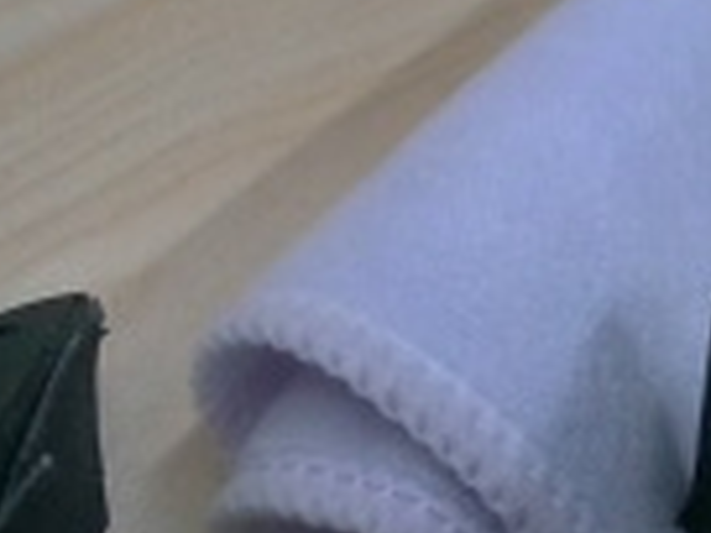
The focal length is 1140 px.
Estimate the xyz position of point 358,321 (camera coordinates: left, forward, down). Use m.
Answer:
(0.000, 0.085, 0.004)

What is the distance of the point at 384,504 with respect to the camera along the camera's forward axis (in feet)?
0.261

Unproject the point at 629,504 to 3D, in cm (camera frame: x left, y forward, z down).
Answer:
(-2.2, 9.1, 1.9)

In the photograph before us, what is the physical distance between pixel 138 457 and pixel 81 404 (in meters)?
0.028

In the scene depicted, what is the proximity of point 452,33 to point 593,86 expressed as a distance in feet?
0.141

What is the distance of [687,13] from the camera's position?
0.153 metres

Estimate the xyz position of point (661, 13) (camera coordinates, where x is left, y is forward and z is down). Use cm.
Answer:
(-3.9, 15.0, -3.3)

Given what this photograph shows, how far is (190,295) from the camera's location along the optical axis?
127mm

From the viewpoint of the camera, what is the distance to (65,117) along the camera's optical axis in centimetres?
13.4

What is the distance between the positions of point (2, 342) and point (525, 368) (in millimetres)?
40

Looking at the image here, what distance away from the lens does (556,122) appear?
0.116 metres

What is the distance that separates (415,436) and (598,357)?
0.068 feet

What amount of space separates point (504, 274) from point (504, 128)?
2.4 cm

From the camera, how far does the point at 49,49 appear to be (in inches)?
5.47

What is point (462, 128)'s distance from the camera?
11.3 centimetres

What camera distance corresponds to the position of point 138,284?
0.410ft

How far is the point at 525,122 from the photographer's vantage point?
0.115 meters
